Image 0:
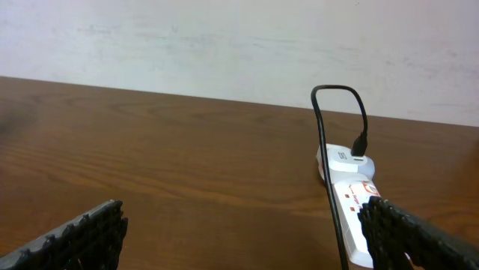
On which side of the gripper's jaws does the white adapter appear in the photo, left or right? Right.
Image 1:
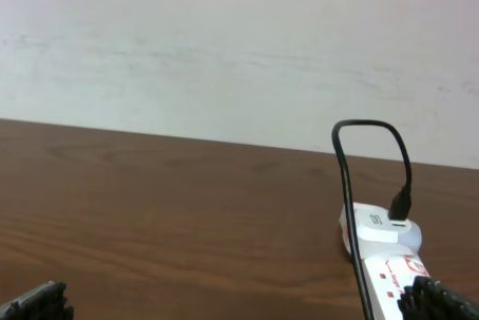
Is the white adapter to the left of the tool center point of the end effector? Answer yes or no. No.
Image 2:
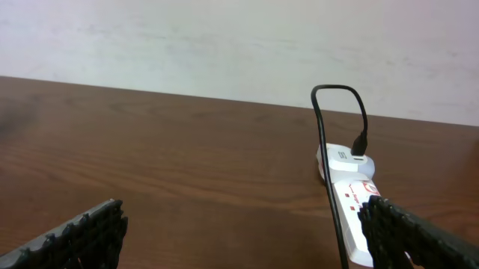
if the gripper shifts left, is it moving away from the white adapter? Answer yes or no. Yes.
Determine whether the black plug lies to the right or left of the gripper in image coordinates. Right.
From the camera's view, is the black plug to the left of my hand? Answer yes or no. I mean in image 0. No.
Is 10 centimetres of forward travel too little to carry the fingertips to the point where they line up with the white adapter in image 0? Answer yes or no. Yes.
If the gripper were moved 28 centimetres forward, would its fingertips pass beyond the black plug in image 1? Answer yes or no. Yes.
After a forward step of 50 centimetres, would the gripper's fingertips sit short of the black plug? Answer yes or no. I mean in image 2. No.
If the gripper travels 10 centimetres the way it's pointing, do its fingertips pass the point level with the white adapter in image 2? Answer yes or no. No.
